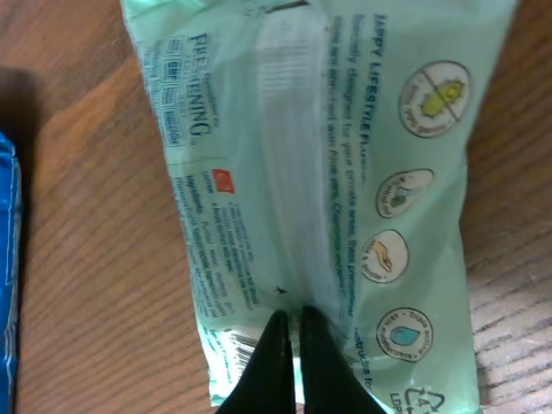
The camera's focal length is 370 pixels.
Compute the x-y correction (tool frame, no approach) needed to point the gripper at the green wipes packet. Answer in meters.
Roughly 0.016 meters right and 0.040 meters up.
gripper pushed 0.03 meters where it points... still short of the green wipes packet?
No
